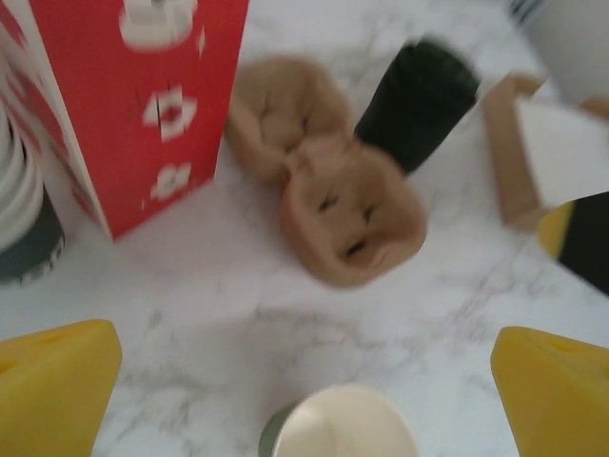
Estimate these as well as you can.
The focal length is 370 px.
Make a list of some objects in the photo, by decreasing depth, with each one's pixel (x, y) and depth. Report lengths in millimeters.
1. brown cardboard box: [521, 208]; 425 mm
2. cardboard cup carrier: [347, 210]; 340 mm
3. stack of cups: [427, 88]; 336 mm
4. stack of cups: [31, 233]; 223 mm
5. black and yellow object: [576, 234]; 197 mm
6. red box: [131, 97]; 197 mm

